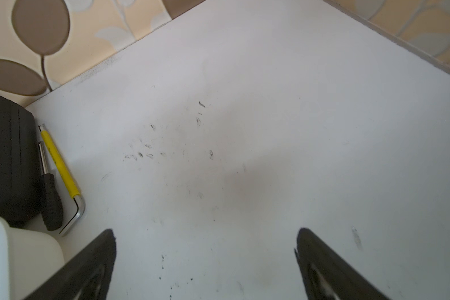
If I poke the yellow-handled hex key at (63, 170) on its left side, will it slide toward the centre of the photo?
Yes.

Which edge of the image, right or left, is the gripper closer to than the yellow-handled hex key at (63, 170) is?
Right.

